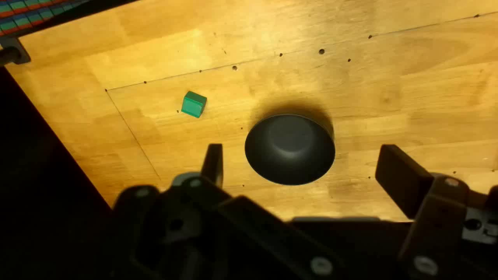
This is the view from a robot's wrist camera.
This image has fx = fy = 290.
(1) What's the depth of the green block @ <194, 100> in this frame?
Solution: 23.0in
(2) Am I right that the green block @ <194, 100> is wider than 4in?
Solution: nope
